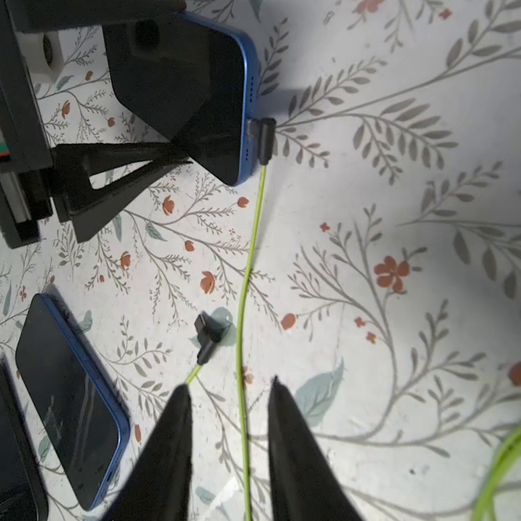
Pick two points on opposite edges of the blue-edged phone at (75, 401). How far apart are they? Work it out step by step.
Real size ≈ 14.6 cm
Edges: (30, 305), (111, 478)
Size in pixels = √((111 − 30)² + (478 − 305)²) = 191 px
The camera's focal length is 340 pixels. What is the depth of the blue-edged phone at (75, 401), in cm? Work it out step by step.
Depth = focal length × real size ÷ size in pixels = 340 × 14.6 ÷ 191 = 26.0 cm
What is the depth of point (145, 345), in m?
0.216
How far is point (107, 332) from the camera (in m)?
0.241
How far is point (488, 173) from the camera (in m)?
0.120
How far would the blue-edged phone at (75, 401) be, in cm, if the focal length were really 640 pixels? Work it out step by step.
Depth = focal length × real size ÷ size in pixels = 640 × 14.6 ÷ 191 = 48.9 cm
